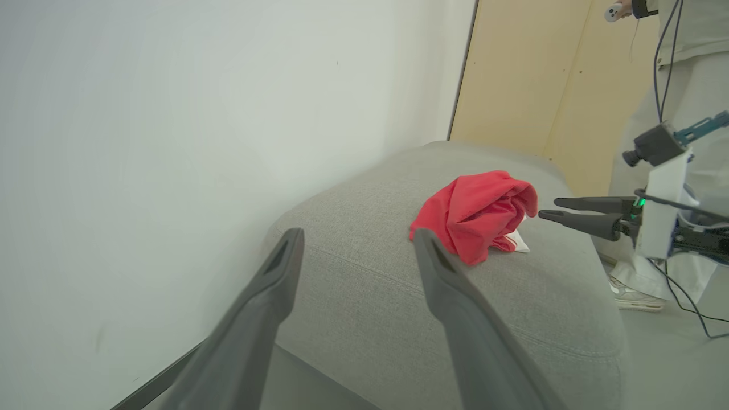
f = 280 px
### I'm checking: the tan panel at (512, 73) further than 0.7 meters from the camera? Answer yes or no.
Yes

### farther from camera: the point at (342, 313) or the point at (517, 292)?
The point at (342, 313)

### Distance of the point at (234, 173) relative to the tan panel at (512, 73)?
Around 1.734 meters

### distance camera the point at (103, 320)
Around 0.369 meters

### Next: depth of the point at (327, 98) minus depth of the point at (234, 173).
Around 0.153 meters

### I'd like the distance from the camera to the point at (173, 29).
Around 0.338 meters

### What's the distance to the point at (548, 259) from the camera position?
Around 0.369 meters

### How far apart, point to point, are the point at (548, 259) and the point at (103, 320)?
Around 0.618 meters

